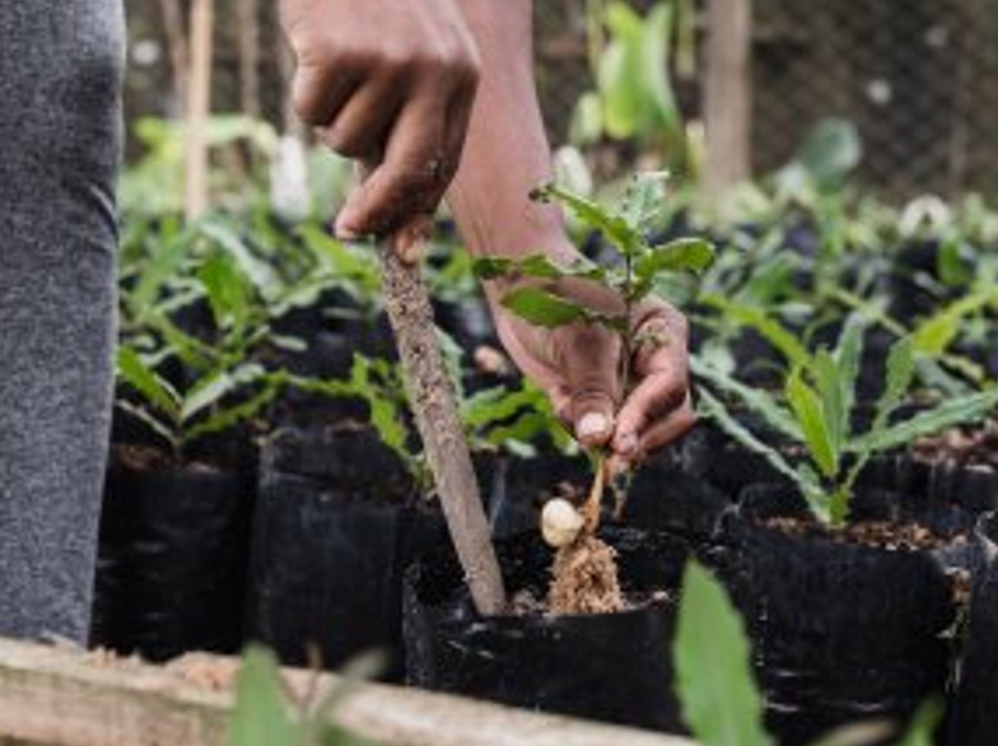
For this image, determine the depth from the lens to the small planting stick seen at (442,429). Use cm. 134.4 cm or so.
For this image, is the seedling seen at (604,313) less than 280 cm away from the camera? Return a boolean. true
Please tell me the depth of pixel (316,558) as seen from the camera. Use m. I'd estimate 1.799 m.
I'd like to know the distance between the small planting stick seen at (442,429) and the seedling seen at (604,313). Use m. Best guess: 0.130 m.
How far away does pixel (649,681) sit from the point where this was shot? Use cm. About 135.2 cm from the camera.
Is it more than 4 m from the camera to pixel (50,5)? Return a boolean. false
